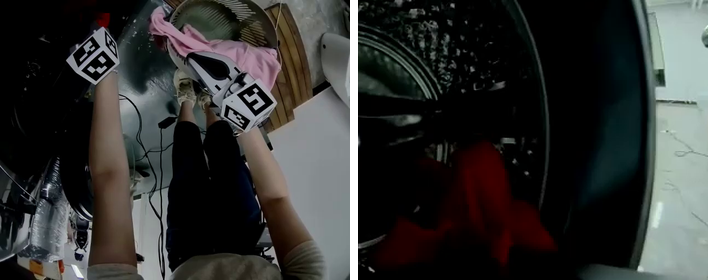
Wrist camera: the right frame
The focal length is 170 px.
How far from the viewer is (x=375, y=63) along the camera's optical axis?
28.2 cm

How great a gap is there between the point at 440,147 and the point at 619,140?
43.9 cm

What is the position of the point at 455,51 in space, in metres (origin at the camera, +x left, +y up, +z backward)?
(0.139, 0.173, -0.284)

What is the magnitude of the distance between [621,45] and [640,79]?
27mm

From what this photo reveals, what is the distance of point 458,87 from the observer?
0.35 m

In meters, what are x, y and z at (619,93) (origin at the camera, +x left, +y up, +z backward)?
(-0.064, 0.035, -0.122)

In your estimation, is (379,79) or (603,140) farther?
(379,79)

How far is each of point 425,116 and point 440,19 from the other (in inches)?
9.98

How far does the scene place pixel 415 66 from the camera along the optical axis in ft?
1.15

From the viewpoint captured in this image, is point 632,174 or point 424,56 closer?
point 632,174

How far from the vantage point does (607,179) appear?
0.13 meters

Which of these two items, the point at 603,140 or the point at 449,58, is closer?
the point at 603,140

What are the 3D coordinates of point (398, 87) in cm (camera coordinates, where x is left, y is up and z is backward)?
(32.6, 14.7, -33.7)

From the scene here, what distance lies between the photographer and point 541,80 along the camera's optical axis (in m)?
0.16

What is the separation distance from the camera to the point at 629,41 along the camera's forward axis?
4.18 inches

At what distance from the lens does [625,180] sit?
4.90 inches

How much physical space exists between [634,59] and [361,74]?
1.594 feet

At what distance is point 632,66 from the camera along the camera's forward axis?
0.372ft

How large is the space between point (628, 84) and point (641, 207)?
0.09 metres

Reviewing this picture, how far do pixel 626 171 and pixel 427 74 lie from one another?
45.3cm

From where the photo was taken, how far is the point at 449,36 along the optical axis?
0.26 meters
